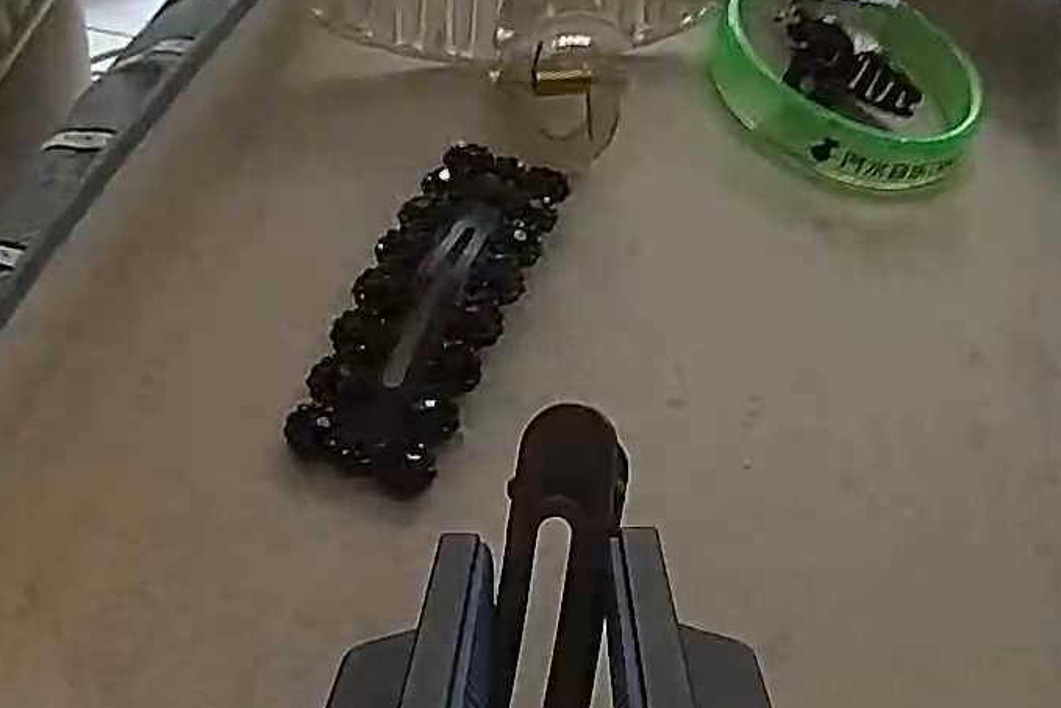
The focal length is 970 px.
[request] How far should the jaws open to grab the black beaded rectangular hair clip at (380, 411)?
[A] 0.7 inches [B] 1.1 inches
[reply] B
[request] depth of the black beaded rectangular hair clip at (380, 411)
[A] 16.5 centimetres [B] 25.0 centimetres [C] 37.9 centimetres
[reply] A
